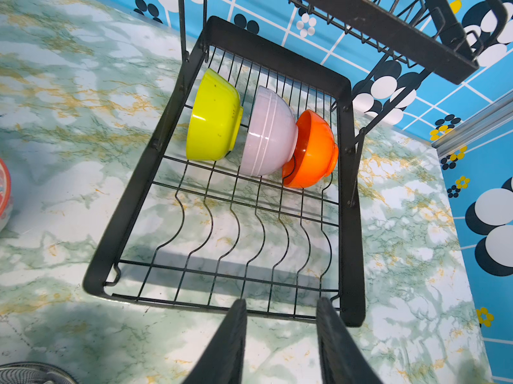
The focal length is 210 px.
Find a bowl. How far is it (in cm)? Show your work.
Location: (217, 109)
Endpoints: (192, 112), (240, 123)
Apparent span = √((240 − 192)² + (123 − 112)²) = 49 px
Physical span ≈ 6.0 cm
Distance = focal length × physical span ÷ apparent span = 210 × 6.0 ÷ 49 = 25.7 cm
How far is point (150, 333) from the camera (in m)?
0.237
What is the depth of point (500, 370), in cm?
38.4
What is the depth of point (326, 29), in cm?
41.7
